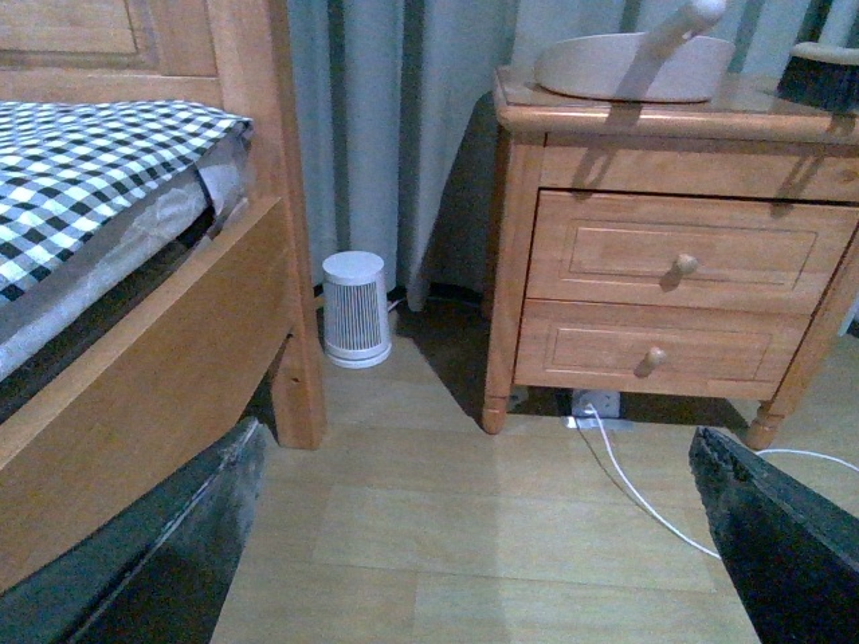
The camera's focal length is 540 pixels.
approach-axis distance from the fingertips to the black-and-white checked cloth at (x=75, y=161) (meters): 0.295
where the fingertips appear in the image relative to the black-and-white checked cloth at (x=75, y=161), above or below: below
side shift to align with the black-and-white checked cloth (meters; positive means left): 0.250
